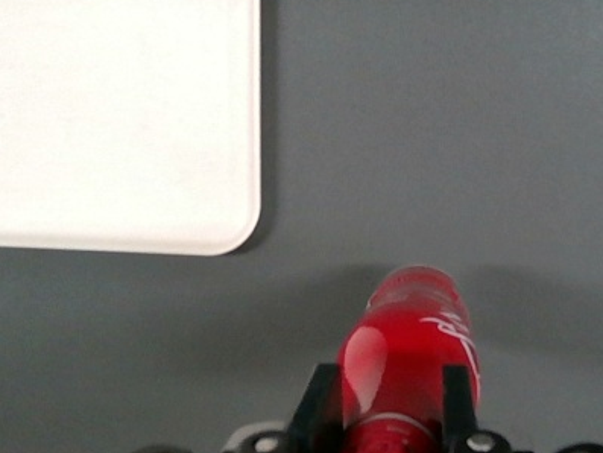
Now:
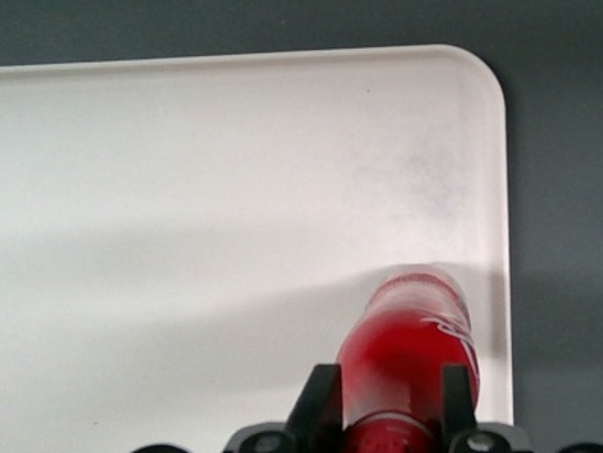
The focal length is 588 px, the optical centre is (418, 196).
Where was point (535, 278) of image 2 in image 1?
[290, 38]
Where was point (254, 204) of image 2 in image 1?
out of view
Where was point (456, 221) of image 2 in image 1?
out of view
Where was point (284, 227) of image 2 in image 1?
out of view
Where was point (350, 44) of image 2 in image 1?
out of view
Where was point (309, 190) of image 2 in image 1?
out of view
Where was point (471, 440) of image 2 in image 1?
on the gripper
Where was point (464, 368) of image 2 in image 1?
on the gripper
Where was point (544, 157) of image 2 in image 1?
out of view
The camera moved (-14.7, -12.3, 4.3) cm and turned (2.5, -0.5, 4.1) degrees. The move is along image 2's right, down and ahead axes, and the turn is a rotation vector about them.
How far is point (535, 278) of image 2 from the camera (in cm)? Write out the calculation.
Same point in image 1: (290, 38)
Lens distortion: small
With the camera's turn undone = (290, 38) rotated by (-2.5, 0.5, -4.1) degrees = (287, 75)
Shift in x = 287 - 535 = -248 px
Pixels from centre = 287 - 418 = -131 px
Depth = (focal length × move right - pixels from centre × move ahead) / shift = (588 × (-14.7) - (-131) × 4.3) / (-248) = (-8643.6 - (-563.3)) / (-248) = -8080.3 / (-248) = 32.6 cm
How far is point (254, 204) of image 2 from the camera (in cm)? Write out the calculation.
Same point in image 1: out of view, so can't triangulate
Depth ≈ 32.4 cm
